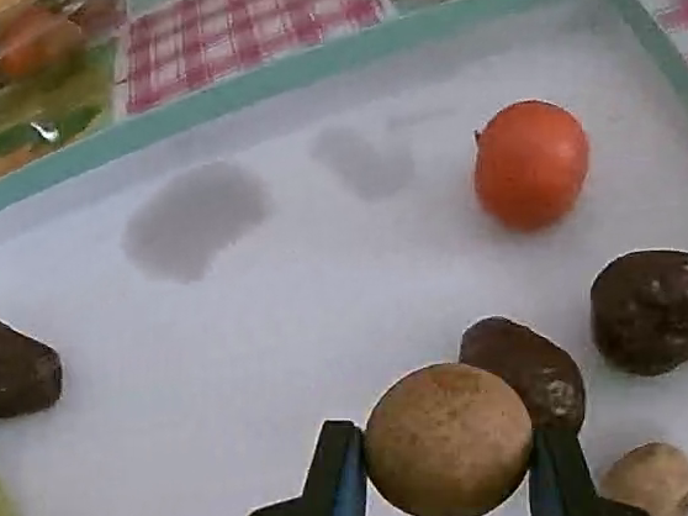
Operator: The orange fruit at pixel [535, 145] needs to end up where the white tray at pixel [233, 278] is; how far left/right, up/down and forward/back should it go by the camera's axes? Report lengths in millimetres.
Robot: left: 98 mm, down: 40 mm, forward: 34 mm
Operator: Check this for me: is the orange fruit at pixel [535, 145] wider than 70 mm?
Robot: no
